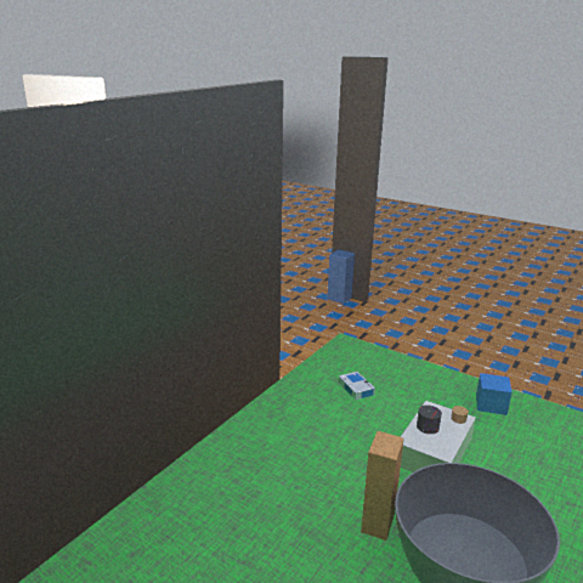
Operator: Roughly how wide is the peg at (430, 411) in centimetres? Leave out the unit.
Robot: 4
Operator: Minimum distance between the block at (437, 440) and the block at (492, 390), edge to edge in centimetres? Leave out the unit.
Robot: 9
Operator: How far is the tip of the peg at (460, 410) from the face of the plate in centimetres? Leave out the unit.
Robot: 2
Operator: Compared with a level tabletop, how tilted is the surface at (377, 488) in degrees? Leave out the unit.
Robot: 90
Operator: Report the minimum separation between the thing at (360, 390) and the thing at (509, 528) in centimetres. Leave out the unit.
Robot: 28
